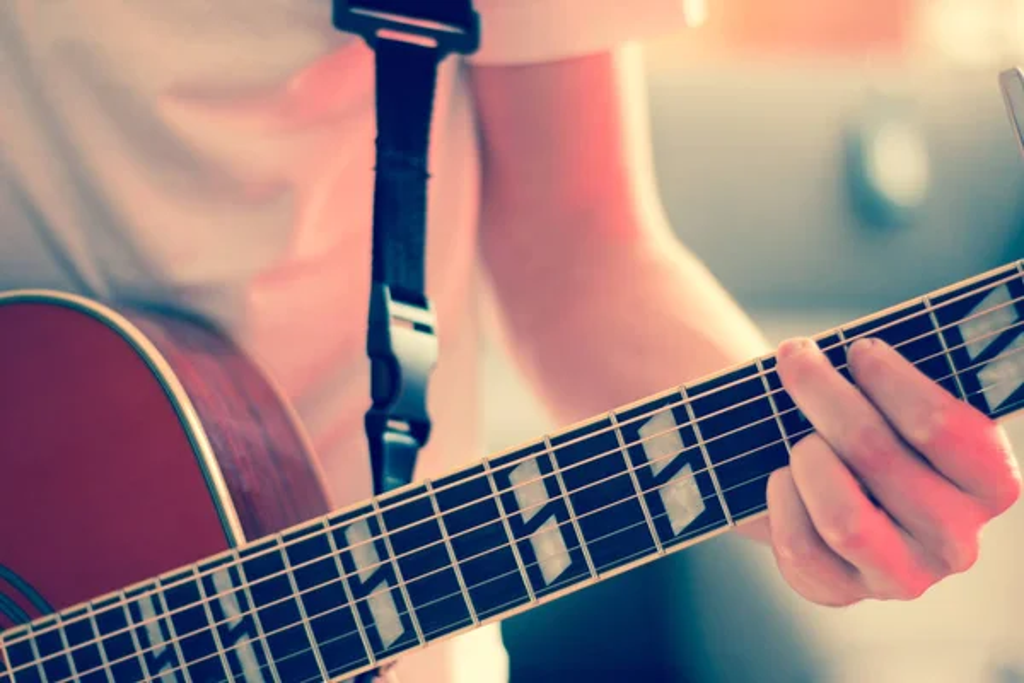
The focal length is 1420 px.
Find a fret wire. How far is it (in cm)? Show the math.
Position in the image: (451, 552)
Edges: (427, 480), (477, 624)
Size in pixels = √((477 - 427)² + (624 - 480)²) = 152 px
Real size ≈ 4.8 cm
Depth = focal length · real size / size in pixels = 1420 · 4.8 / 152 = 44.8 cm
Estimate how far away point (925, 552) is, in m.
0.43
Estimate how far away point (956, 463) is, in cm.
42.1
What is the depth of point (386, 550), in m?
0.46
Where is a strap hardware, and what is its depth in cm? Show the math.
Position in the image: (398, 383)
Edges: (389, 287), (395, 487)
Size in pixels = √((395 - 389)² + (487 - 287)²) = 200 px
Real size ≈ 7.3 cm
Depth = focal length · real size / size in pixels = 1420 · 7.3 / 200 = 51.8 cm
